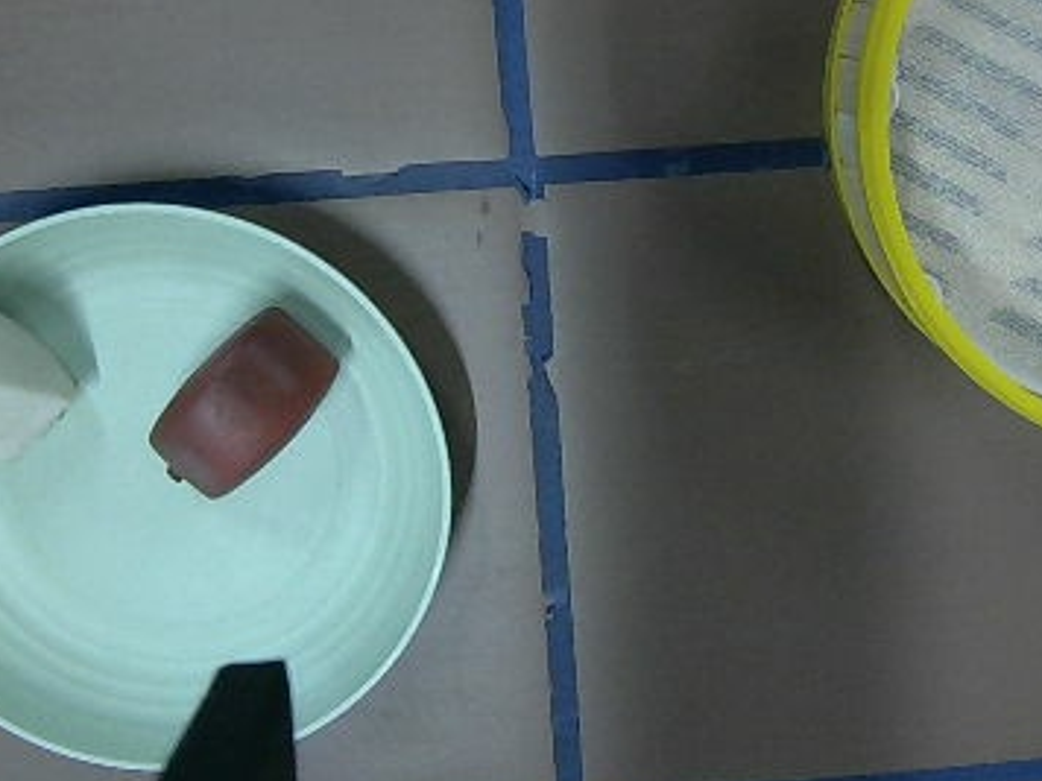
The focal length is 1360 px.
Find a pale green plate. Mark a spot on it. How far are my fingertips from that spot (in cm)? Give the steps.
Where the fingertips would meet: pixel (698, 693), depth ≈ 16.0 cm
Pale green plate: pixel (68, 583), depth ≈ 48.1 cm
Forward = object depth − fingertip depth = 48.1 − 16.0 = 32.1 cm
Right of the fingertips ≈ -19.8 cm
Down from the fingertips ≈ 7.6 cm
Straight-line distance = √(forward² + right² + down²) = √(32.1² + (-19.8)² + 7.6²) = 38.5 cm
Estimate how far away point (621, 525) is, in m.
0.49
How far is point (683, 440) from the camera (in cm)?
48.5
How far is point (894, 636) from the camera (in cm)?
49.9
